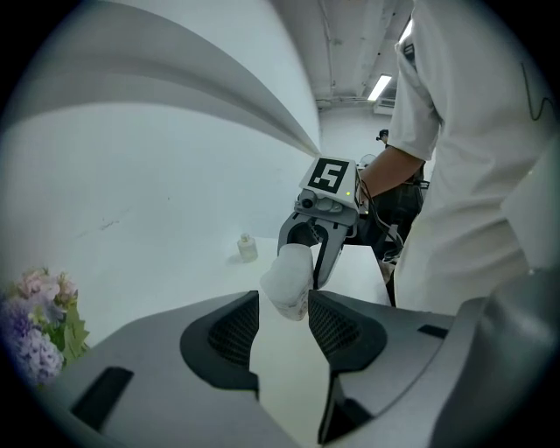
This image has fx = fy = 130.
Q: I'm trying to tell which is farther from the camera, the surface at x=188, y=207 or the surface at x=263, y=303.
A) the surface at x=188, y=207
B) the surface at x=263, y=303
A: A
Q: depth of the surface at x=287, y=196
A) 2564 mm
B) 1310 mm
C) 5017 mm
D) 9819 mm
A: B
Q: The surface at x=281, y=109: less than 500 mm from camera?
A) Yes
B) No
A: B
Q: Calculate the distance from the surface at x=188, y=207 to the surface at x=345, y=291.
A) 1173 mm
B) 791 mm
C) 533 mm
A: C
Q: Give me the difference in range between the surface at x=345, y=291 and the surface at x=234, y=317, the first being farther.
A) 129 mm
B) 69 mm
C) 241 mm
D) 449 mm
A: C
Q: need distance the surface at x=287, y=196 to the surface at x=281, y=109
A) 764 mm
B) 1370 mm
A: A
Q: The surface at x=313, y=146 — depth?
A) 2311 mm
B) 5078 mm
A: A
